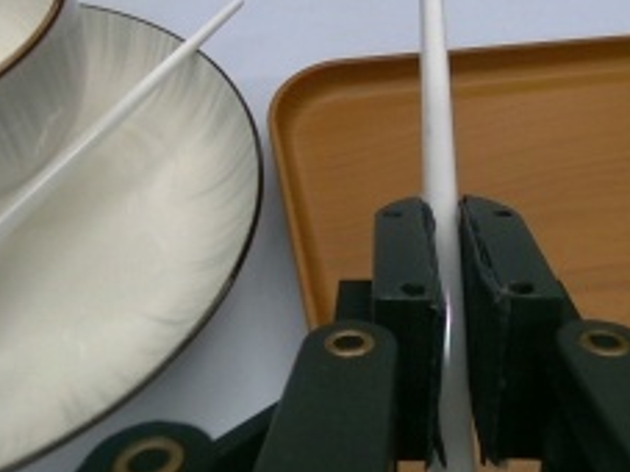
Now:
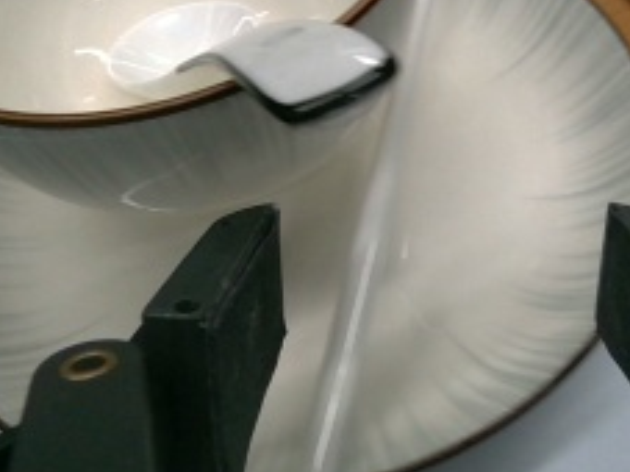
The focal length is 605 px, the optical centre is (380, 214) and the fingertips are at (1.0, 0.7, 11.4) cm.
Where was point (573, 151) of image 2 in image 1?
[198, 281]
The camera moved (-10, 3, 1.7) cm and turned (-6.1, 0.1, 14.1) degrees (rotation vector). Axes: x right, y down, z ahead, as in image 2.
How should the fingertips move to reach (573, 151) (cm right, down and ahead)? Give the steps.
In image 1: (198, 281)
Lens distortion: small
With the camera's turn undone = (198, 281) rotated by (6.1, -0.1, -14.1) degrees = (212, 259)
Parallax in x = 212 - 573 = -361 px
Pixels from centre = 212 - 380 = -168 px
Depth = (focal length × move right - pixels from centre × move ahead) / parallax = (605 × (-10) - (-168) × 1.7) / (-361) = (-6050 - (-285.6)) / (-361) = -5764.4 / (-361) = 16.0 cm
Right of the camera = (x - centre x) × depth / focal length = (573 - 380) × 16.0 / 605 = 5.1 cm
Down from the camera = (y - centre y) × depth / focal length = (151 - 214) × 16.0 / 605 = -1.7 cm
From the fingertips = (right, down, depth) - fingertips = (5.1, -1.7, 16.0) - (1.0, 0.7, 11.4) = (4.1, -2.4, 4.6) cm
If I closed now, would that point be between the fingertips? no
